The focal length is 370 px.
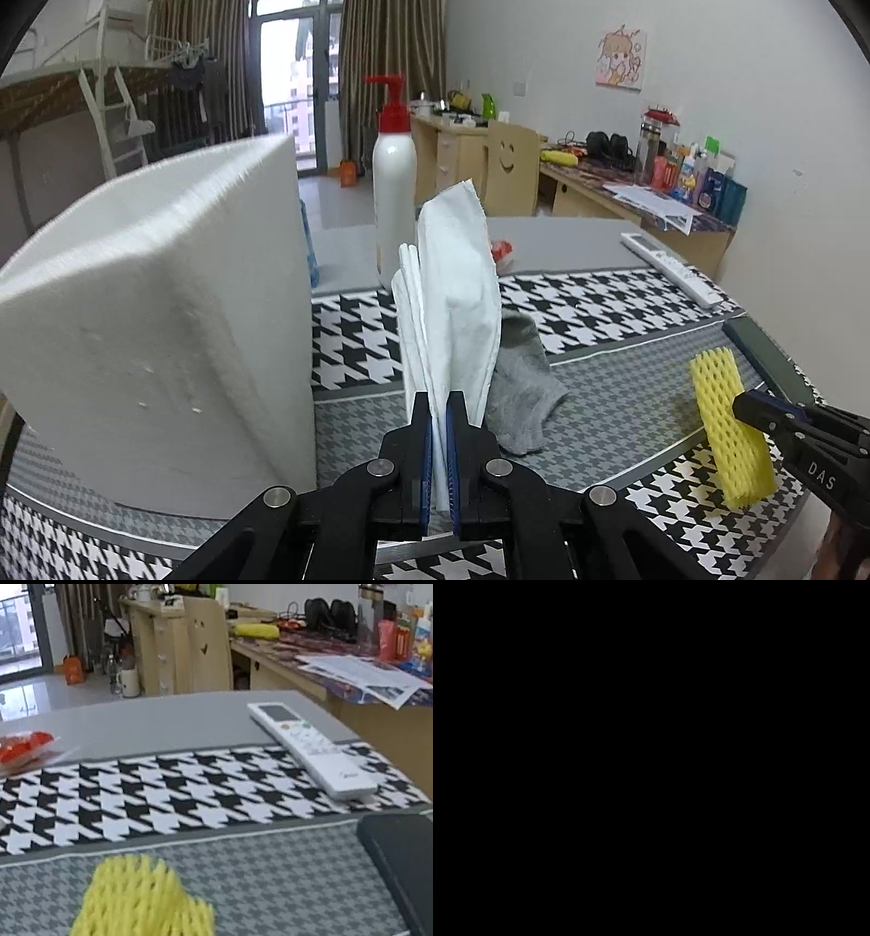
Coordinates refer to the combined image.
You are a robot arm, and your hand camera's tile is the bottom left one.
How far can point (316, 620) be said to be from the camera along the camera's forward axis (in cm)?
114.4

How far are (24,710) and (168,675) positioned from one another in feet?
4.60

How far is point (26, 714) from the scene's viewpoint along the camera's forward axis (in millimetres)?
2510

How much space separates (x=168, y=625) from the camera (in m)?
1.70

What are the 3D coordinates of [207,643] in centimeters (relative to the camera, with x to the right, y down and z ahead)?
(-1.1, -34.4, 106.3)

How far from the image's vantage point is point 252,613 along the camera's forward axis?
5.751ft

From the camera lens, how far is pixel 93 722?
1.356ft

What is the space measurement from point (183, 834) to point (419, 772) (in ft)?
2.32

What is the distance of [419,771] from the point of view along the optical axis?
751mm

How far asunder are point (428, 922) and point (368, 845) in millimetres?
73

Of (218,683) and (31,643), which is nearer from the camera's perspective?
(218,683)

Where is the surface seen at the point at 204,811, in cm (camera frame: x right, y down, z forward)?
(-0.9, 3.8, 27.1)

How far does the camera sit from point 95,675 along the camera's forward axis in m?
3.29

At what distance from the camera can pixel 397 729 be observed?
0.66 meters

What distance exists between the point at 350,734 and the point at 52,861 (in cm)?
35.2

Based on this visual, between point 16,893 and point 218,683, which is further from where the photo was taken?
point 218,683

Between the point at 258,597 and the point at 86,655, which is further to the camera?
the point at 86,655

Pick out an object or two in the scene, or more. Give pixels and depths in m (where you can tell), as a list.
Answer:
- white remote [314,748]: 0.331 m
- yellow foam net [139,905]
- red snack packet [15,746]: 0.308 m
